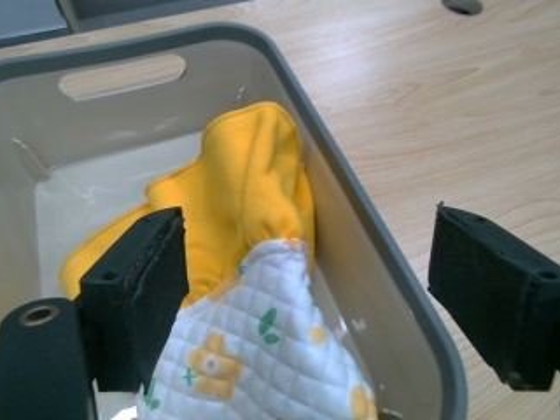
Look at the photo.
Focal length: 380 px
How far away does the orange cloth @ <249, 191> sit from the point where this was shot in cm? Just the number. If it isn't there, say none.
17.5

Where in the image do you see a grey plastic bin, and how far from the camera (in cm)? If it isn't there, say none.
<354, 188>, 18.9 centimetres

